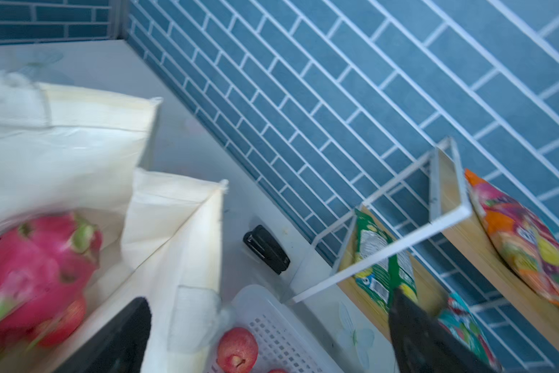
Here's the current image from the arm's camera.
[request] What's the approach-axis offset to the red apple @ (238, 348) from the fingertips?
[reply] 5.5 in in the pointing direction.
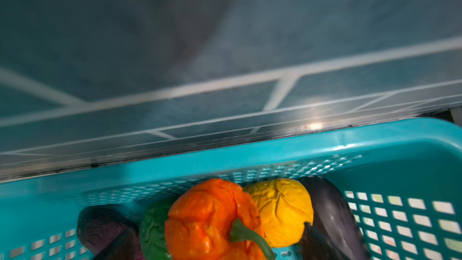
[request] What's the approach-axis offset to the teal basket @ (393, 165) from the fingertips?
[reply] 1.7 in in the pointing direction.
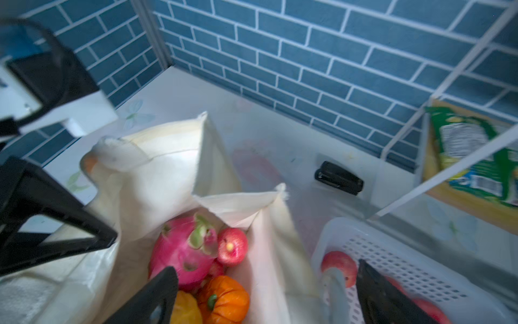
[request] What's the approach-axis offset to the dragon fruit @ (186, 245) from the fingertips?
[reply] 4.0 in in the pointing direction.
